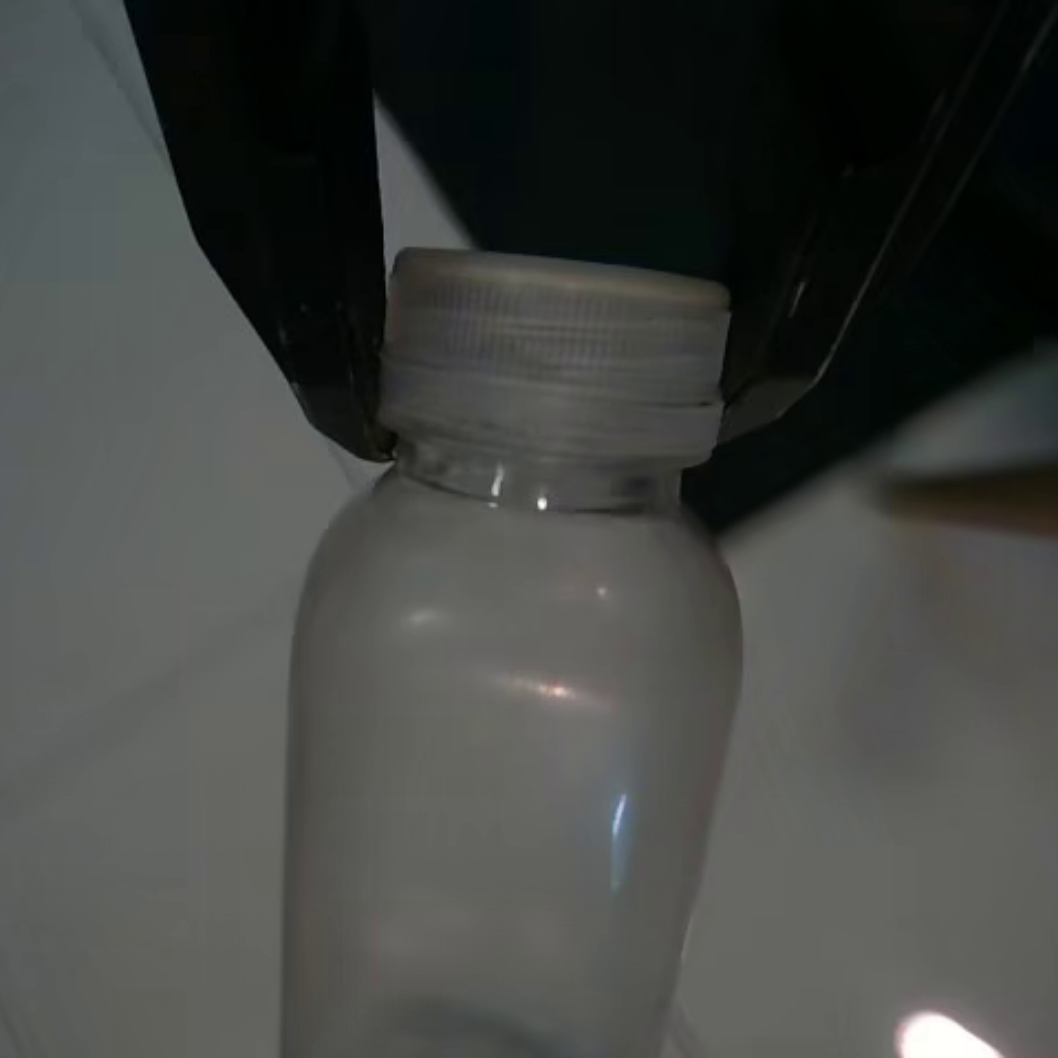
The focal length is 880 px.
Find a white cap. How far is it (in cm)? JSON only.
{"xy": [516, 353], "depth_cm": 7.8}
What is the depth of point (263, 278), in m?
0.073
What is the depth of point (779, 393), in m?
0.084
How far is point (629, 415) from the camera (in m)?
0.080
